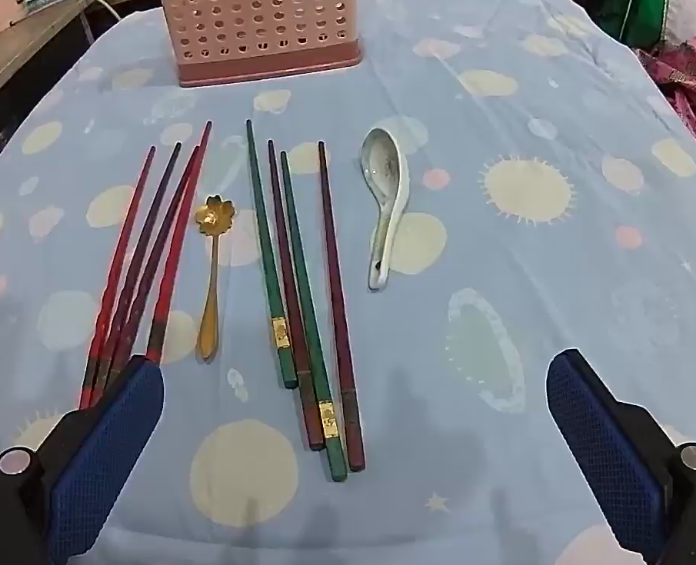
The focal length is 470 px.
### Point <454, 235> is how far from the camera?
28.4 cm

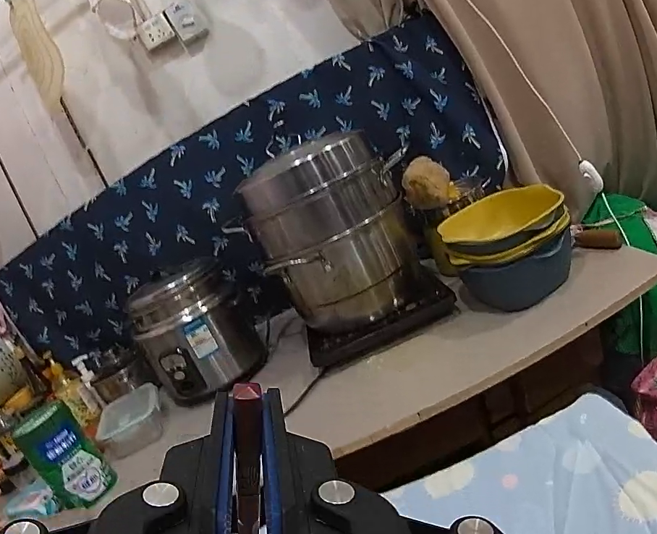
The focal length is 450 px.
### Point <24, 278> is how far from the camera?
106.3 cm

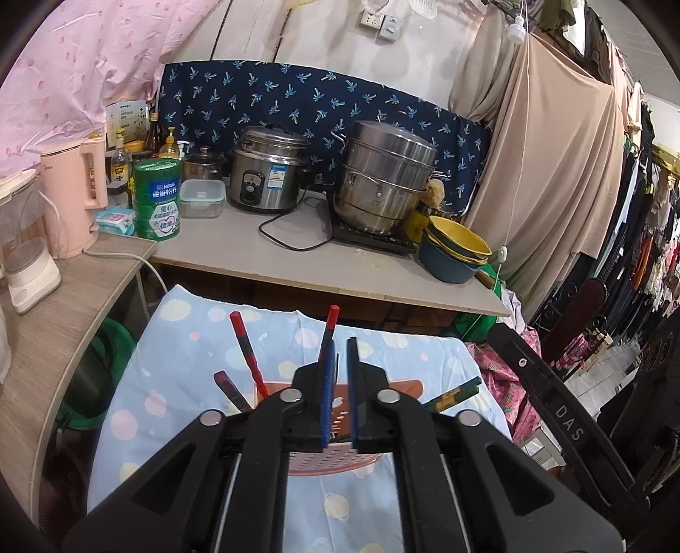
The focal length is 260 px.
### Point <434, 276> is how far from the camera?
78.8 cm

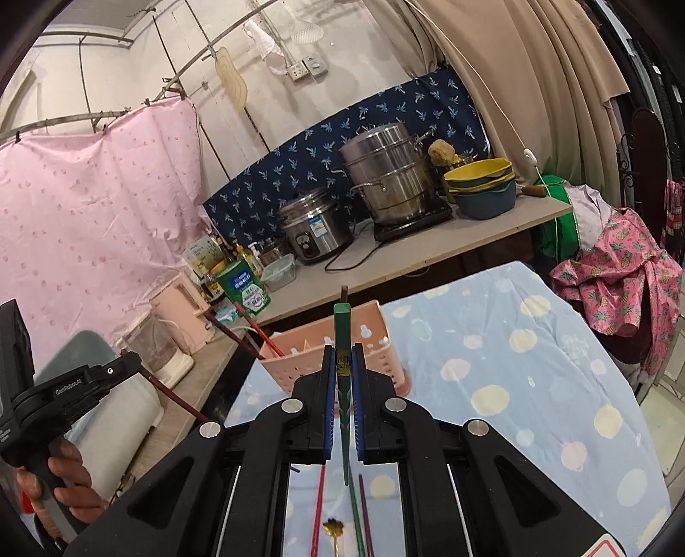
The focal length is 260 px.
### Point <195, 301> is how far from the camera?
77.1 cm

